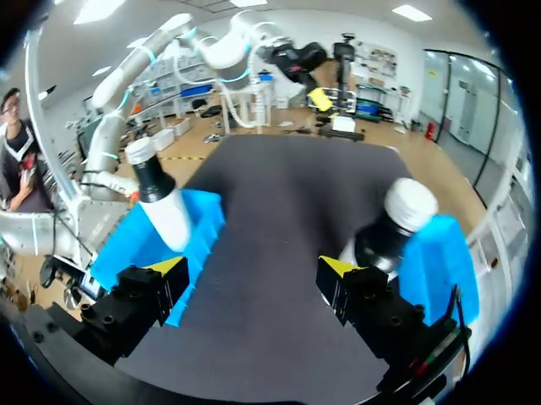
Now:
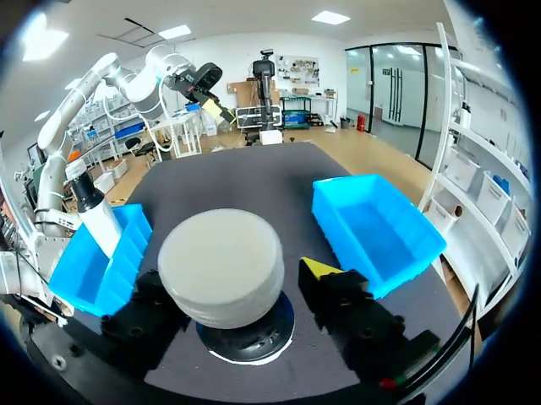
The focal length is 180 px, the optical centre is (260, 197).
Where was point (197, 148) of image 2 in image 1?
[266, 118]
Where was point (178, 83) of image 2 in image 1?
[276, 56]
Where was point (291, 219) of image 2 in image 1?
hidden
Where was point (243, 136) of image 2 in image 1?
[314, 116]
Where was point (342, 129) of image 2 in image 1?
[411, 132]
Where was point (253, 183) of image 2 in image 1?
[340, 188]
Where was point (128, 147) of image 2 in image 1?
[194, 107]
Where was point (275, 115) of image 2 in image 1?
[348, 101]
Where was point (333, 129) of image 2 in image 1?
[403, 130]
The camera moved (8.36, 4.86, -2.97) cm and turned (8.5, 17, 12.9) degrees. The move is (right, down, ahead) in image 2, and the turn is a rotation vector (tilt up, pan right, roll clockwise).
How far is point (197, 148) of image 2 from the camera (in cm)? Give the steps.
In image 1: (266, 118)
Lens distortion: too large to triangulate
Estimated depth ≈ 285.4 cm
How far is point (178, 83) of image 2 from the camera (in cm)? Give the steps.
In image 1: (276, 56)
Lens distortion: too large to triangulate
Estimated depth ≈ 35.6 cm
